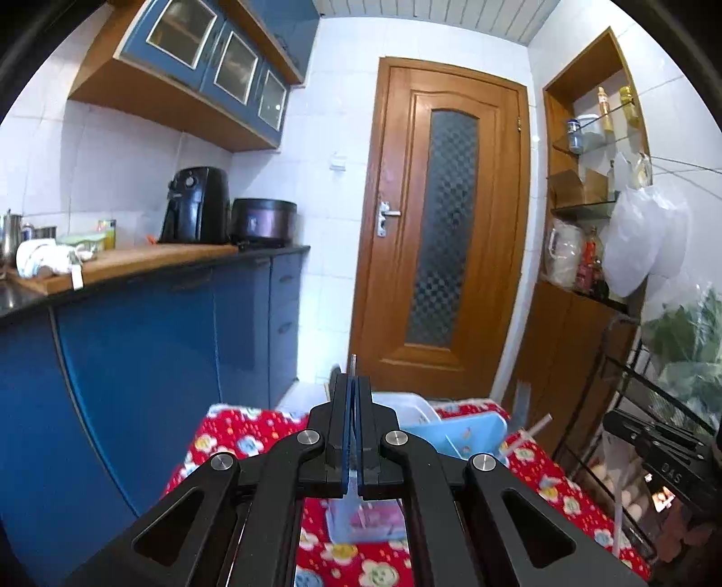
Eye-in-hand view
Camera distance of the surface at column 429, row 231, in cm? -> About 133.8 centimetres from the camera.
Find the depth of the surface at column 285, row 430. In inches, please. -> Depth: 16.3 inches.
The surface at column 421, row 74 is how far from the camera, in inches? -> The surface at column 421, row 74 sits about 43.5 inches away.
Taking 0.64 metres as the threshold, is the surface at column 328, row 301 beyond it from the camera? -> yes
